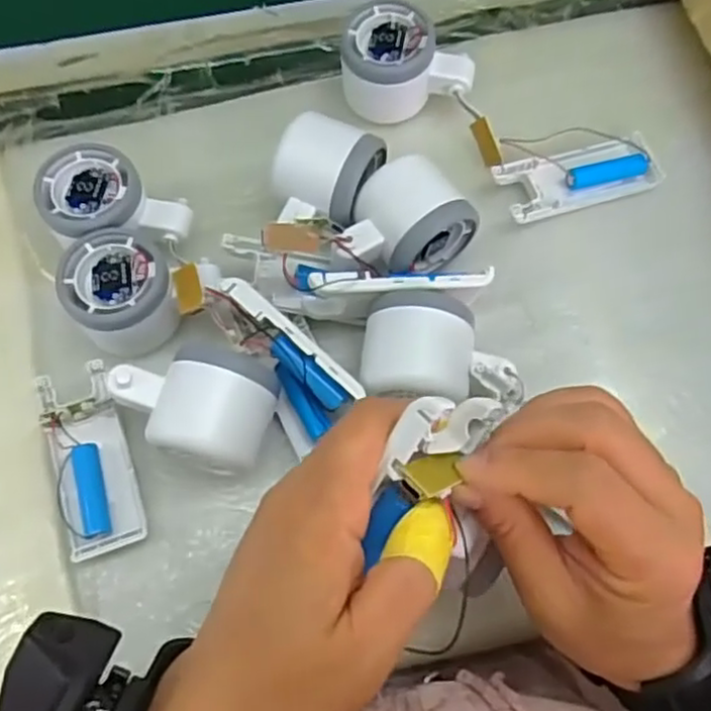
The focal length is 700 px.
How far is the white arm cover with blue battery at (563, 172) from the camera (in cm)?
44.5
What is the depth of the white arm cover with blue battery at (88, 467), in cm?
37.6
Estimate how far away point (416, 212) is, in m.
0.392
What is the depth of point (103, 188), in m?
0.395
